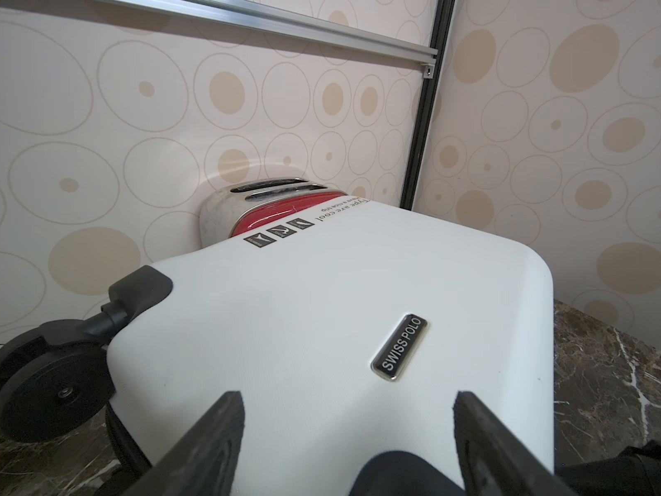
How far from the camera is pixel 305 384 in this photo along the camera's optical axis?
0.146m

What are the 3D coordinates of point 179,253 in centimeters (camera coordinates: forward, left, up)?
(52.1, 27.1, -0.9)

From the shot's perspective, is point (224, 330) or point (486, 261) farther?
point (486, 261)

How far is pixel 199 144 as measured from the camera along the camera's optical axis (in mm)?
472

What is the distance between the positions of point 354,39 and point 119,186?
0.472 m

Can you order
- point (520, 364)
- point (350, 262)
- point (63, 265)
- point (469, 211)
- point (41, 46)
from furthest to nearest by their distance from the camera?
point (469, 211) → point (63, 265) → point (41, 46) → point (350, 262) → point (520, 364)

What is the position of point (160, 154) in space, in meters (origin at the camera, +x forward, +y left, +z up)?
(0.444, 0.259, 0.134)

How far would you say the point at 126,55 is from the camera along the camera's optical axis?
1.233ft

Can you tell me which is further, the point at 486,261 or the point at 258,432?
the point at 486,261

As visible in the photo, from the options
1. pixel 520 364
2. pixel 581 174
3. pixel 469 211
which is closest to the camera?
pixel 520 364

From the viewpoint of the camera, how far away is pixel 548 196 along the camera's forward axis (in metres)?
0.606

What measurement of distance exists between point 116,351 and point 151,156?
36.2cm

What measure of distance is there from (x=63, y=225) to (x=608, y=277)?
98.2 centimetres

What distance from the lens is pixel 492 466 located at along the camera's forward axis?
0.068 meters

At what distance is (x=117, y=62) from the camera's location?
0.374 metres

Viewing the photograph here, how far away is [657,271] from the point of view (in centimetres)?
49.9

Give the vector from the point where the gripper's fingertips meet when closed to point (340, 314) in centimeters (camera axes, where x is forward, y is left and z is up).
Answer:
(9.2, -0.1, 0.8)

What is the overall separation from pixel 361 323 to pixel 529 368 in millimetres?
103

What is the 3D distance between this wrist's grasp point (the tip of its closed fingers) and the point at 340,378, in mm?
56

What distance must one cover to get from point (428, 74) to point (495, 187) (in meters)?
0.333

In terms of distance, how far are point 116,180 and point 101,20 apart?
183 millimetres

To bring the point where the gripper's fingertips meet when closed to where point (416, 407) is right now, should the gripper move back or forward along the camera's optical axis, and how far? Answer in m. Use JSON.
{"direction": "forward", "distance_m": 0.041}

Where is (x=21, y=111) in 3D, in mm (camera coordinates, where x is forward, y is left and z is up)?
(342, 353, 147)

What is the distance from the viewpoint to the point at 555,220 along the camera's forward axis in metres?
0.607

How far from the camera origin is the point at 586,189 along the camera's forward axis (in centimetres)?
55.2

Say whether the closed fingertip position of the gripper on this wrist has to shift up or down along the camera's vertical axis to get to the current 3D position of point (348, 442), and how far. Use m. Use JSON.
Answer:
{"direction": "down", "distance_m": 0.031}

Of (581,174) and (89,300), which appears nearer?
(89,300)
